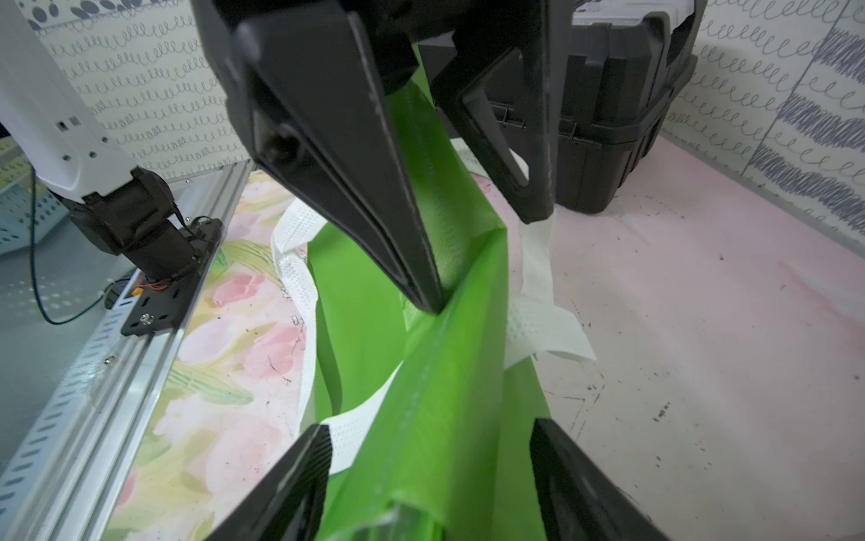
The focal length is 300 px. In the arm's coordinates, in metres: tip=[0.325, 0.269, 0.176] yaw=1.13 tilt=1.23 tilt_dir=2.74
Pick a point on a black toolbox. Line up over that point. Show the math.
Black toolbox: pixel (632, 62)
Going straight down, the gripper lands at: (456, 515)
Error right in the image ≈ 0.178 m
Error up in the image ≈ 0.273 m
Image right, in the arm's axes = (cos(yaw), sin(yaw)) = (cos(1.13), sin(1.13)) = (0.427, 0.904)
Image up, in the arm's axes = (-sin(yaw), cos(yaw)) = (-0.904, 0.427)
Move = error right × image right + error up × image up = 0.178 × (0.427, 0.904) + 0.273 × (-0.904, 0.427) = (-0.171, 0.277) m
New position = tip + move = (0.325, 0.269) + (-0.171, 0.277) = (0.154, 0.546) m
Length of the move = √((-0.171)² + 0.277²) = 0.326 m
Lined up before the move (within 0.02 m)? 0.326 ≥ 0.02, so no
